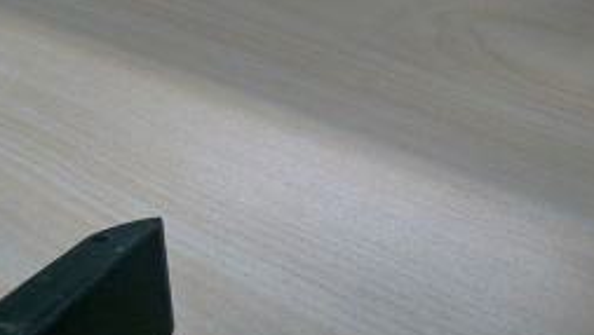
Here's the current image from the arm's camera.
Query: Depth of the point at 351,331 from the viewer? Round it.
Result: around 0.11 m
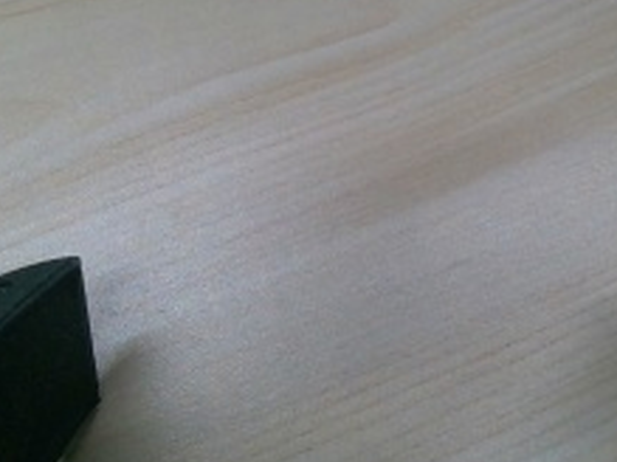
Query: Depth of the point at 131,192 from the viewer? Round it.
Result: around 0.12 m
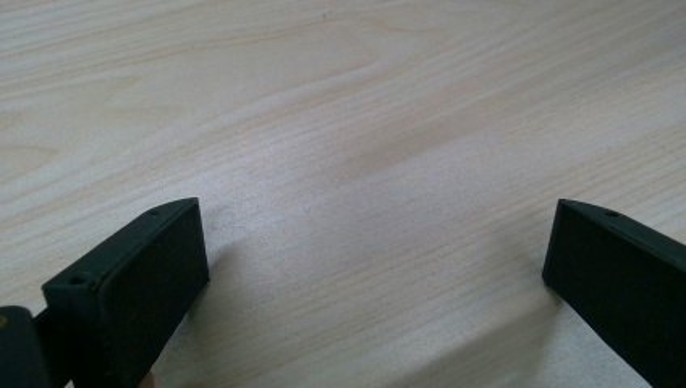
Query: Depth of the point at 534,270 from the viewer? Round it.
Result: around 0.10 m
